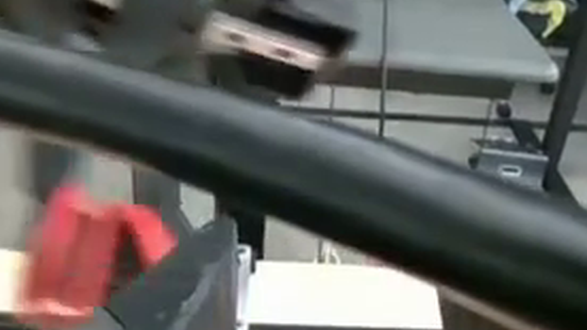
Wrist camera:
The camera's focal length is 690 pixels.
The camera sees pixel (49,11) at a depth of twenty-two centimetres.
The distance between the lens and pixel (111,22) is twenty-two centimetres.
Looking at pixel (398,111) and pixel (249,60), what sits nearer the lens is pixel (249,60).
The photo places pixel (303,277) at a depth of seventy-nine centimetres.
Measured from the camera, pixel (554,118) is two hundred fifty-one centimetres away.
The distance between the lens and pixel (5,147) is two hundred forty-three centimetres.
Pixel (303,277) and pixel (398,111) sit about two hundred twenty-one centimetres from each other.
